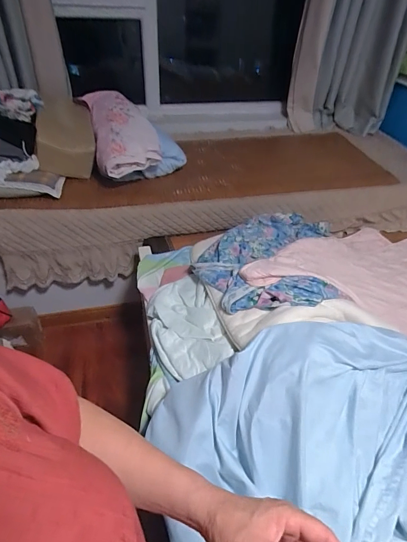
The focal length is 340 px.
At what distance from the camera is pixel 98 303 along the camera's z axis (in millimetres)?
1632

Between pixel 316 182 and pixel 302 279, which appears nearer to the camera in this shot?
pixel 302 279

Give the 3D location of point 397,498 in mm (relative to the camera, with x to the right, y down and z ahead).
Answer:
(398, 468, 696)

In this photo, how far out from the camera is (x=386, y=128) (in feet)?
6.164

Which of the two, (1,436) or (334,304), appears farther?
(334,304)

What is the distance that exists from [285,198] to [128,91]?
1.135 metres

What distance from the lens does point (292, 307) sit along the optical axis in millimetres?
886

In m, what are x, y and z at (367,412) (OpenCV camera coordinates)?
(0.375, 0.325, 0.779)

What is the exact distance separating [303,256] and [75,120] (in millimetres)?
1119

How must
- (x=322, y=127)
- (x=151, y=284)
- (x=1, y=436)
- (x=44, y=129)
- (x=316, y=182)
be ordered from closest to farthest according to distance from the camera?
(x=1, y=436), (x=151, y=284), (x=44, y=129), (x=316, y=182), (x=322, y=127)

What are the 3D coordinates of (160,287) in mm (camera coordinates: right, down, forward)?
(-148, 58, 1163)

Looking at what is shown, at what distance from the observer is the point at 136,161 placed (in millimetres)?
1277

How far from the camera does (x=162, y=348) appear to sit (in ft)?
3.164

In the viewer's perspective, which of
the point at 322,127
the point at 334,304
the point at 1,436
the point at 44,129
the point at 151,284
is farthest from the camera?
the point at 322,127

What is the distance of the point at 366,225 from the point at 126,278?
1158 millimetres

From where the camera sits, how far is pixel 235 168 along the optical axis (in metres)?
1.520

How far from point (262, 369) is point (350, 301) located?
38.0 cm

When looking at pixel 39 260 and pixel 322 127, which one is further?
pixel 322 127

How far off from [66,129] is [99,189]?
294 millimetres

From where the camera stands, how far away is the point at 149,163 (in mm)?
1311

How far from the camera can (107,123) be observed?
55.27 inches

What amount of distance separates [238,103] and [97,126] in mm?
932

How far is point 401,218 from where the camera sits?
5.345 feet
